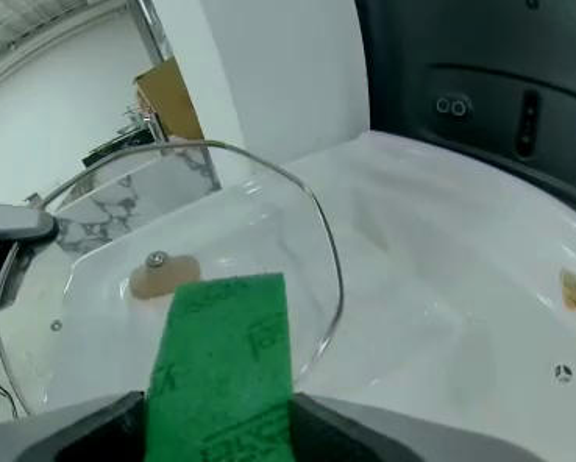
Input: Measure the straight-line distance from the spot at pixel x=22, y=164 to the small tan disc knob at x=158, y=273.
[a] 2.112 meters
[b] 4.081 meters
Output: [b]
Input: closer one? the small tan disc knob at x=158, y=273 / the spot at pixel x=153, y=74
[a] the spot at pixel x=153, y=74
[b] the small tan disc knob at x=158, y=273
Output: [b]
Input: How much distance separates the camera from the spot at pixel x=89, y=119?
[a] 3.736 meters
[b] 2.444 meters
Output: [b]
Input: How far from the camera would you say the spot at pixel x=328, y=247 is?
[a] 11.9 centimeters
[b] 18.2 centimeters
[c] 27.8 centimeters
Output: [c]
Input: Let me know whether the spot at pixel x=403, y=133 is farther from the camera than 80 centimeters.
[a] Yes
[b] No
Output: [b]
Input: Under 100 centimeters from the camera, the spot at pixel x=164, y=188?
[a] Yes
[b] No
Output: [a]
